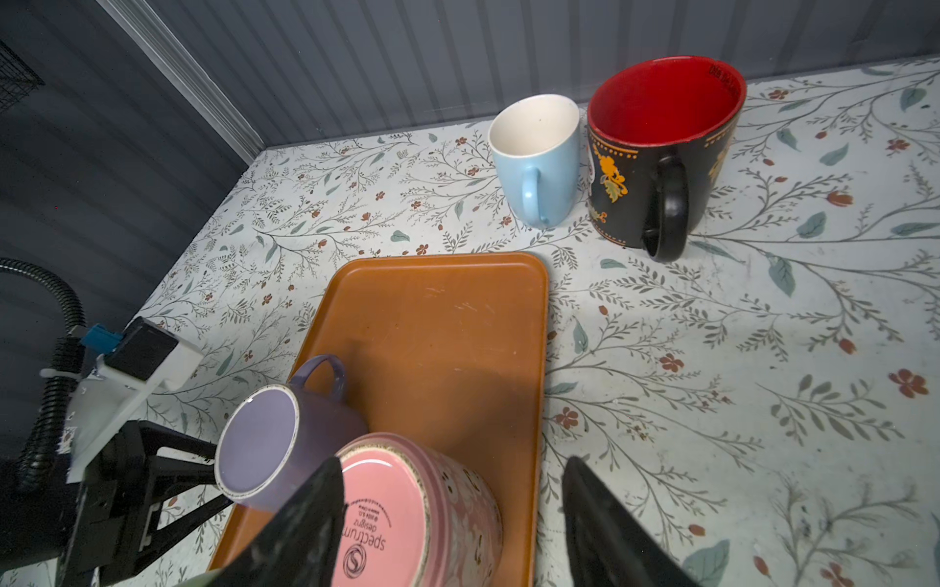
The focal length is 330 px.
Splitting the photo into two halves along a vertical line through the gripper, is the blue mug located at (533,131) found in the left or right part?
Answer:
right
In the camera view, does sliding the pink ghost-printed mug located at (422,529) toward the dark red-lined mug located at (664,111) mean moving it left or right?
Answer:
right
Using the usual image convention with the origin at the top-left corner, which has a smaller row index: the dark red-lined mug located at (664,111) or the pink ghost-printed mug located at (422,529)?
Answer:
the dark red-lined mug
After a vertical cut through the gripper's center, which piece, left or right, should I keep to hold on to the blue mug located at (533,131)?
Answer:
right
